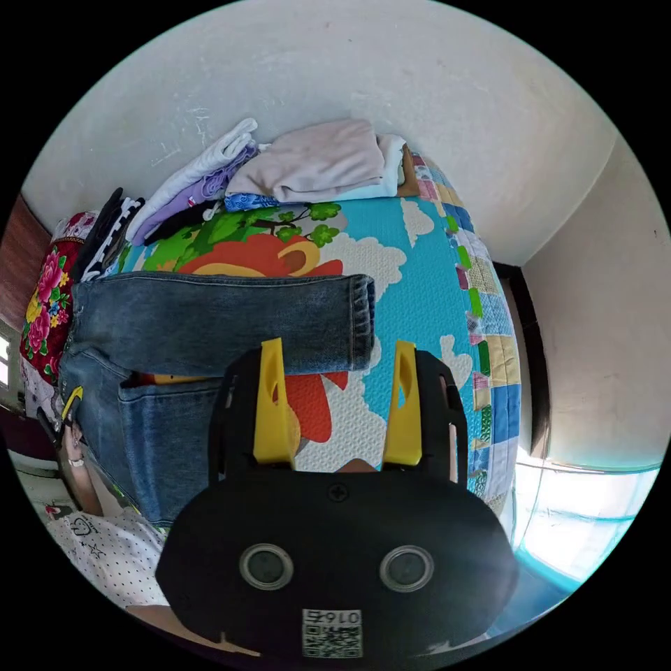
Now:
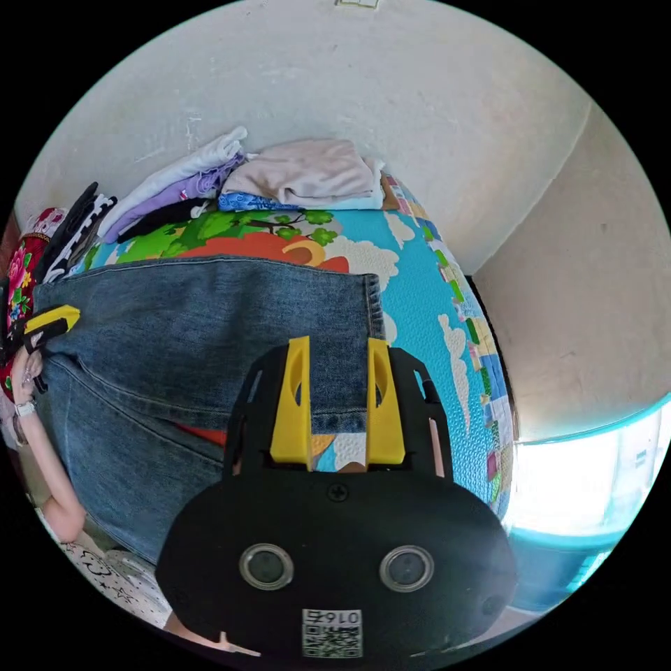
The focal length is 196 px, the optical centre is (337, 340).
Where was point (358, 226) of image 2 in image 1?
[366, 218]
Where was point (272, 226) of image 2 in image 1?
[275, 226]
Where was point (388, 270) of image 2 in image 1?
[389, 275]
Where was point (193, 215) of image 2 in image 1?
[205, 218]
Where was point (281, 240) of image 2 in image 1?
[279, 242]
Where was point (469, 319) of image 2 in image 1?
[485, 340]
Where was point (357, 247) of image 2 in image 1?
[358, 247]
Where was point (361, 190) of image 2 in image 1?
[366, 177]
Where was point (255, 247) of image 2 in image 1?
[254, 251]
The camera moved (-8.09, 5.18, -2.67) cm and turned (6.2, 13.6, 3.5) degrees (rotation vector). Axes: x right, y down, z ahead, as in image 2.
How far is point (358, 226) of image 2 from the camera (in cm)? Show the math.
In image 1: (366, 218)
Lens distortion: too large to triangulate
Depth by eye ≈ 36.0 cm
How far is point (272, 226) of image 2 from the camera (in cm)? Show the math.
In image 1: (275, 226)
Lens distortion: too large to triangulate
Depth by eye ≈ 33.9 cm
